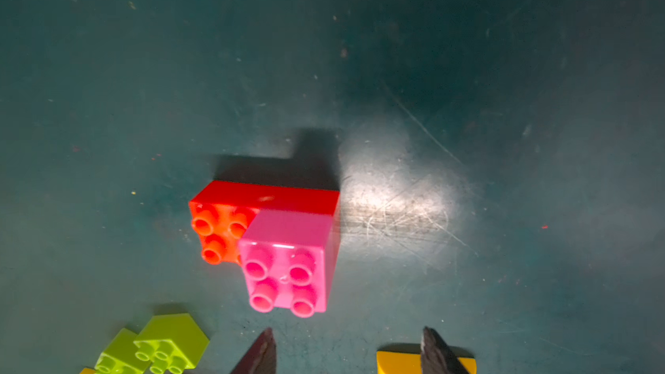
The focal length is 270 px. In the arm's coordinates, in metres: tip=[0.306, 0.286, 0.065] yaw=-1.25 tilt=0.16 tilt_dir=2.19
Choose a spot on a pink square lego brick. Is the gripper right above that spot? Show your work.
Pink square lego brick: pixel (289, 243)
Spot straight below the gripper: (355, 246)
Error right in the image ≈ -0.021 m
Error up in the image ≈ 0.029 m
Image right, in the arm's axes = (cos(yaw), sin(yaw)) = (cos(-1.25), sin(-1.25)) = (0.315, -0.949)
Image up, in the arm's axes = (-sin(yaw), cos(yaw)) = (0.949, 0.315)
Move = error right · image right + error up · image up = -0.021 · (0.315, -0.949) + 0.029 · (0.949, 0.315) = (0.021, 0.029) m
New position = tip + move = (0.306, 0.286) + (0.021, 0.029) = (0.327, 0.315) m
Distance to move = √(0.021² + 0.029²) = 0.036 m
Lined up (within 0.02 m)? 0.036 ≥ 0.02, so no
